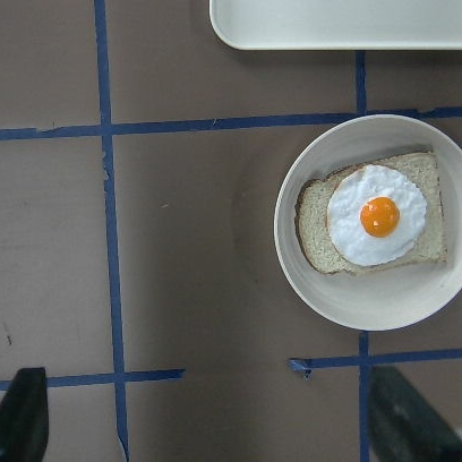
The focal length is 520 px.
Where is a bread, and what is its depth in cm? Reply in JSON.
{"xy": [419, 167], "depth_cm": 48.2}
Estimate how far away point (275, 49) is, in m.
0.48
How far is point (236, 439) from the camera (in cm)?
51.8
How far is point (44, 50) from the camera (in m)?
0.48
